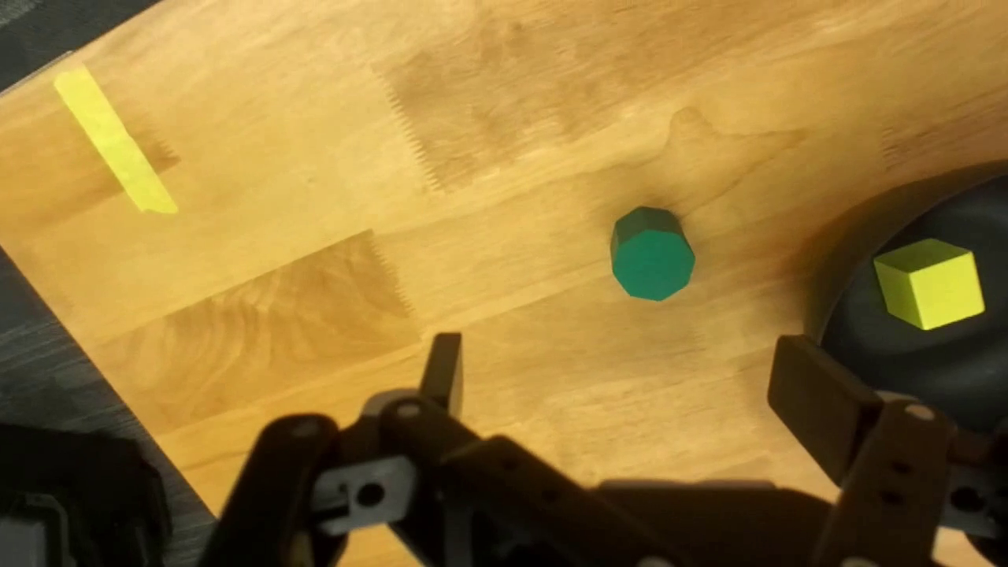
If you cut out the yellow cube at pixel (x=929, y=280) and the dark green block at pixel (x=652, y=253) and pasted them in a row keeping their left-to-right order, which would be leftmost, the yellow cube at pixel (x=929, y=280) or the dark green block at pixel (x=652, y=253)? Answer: The dark green block.
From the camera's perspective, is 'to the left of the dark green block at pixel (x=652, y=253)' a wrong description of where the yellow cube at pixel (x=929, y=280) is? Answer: Yes.
